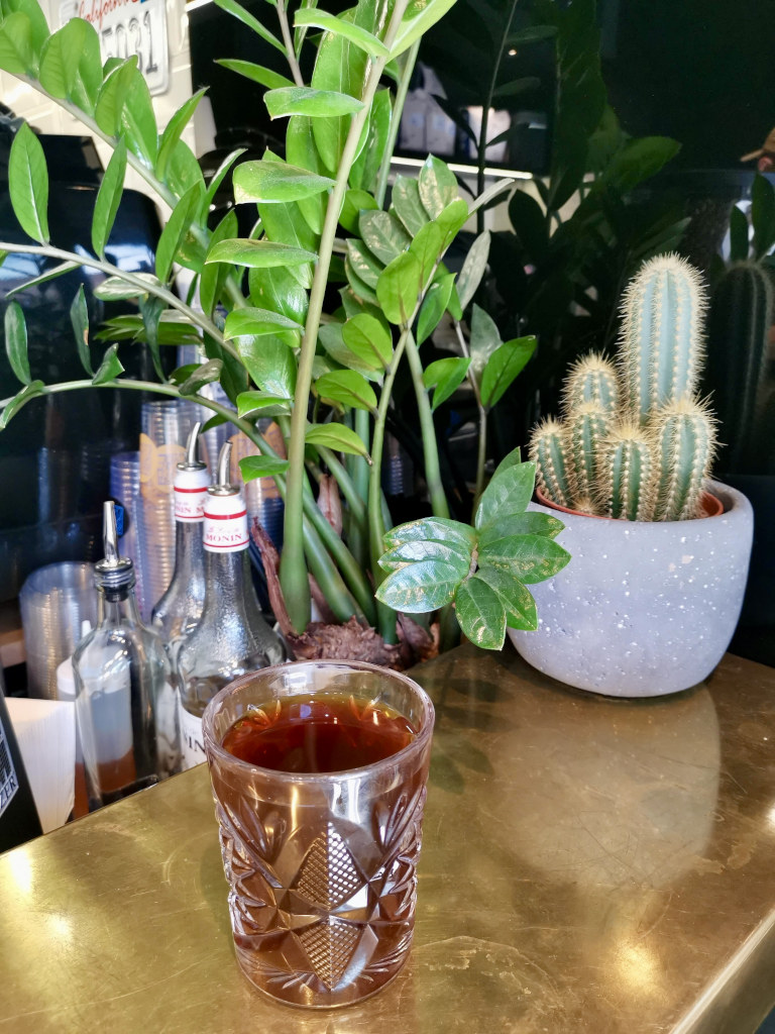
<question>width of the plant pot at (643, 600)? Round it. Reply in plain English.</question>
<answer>For the plant pot at (643, 600), the width is 14 centimetres.</answer>
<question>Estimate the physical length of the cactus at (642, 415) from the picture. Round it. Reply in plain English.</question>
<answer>Along its longest axis, the cactus at (642, 415) measures 16 centimetres.</answer>
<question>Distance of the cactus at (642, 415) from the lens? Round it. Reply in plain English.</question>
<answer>The camera depth at the cactus at (642, 415) is 64 centimetres.</answer>
